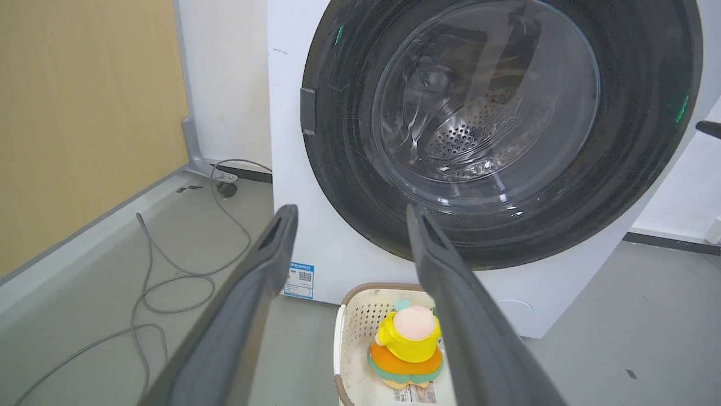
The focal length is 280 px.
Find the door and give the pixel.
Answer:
(349, 186)

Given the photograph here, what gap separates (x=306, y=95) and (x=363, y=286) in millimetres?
356

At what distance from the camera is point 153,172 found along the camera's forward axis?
0.882m

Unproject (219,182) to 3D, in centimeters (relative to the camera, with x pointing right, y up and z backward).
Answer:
(-53.3, 5.8, -104.7)

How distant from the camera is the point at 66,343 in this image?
516 millimetres

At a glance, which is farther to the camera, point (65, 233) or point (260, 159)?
point (260, 159)

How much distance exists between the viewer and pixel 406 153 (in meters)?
0.462

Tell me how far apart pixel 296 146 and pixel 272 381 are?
0.440m

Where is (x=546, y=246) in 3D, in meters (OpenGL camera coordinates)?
(0.296, -0.077, -0.426)

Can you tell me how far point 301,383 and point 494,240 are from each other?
0.440 m

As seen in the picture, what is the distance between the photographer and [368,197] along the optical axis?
17.32 inches

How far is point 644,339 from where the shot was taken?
0.659 meters

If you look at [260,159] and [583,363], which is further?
[260,159]

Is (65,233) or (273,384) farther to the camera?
(65,233)

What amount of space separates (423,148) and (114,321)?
2.423 feet

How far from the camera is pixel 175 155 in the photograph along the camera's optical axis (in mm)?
963

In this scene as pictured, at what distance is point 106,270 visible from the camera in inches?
26.85

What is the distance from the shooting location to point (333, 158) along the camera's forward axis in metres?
0.409
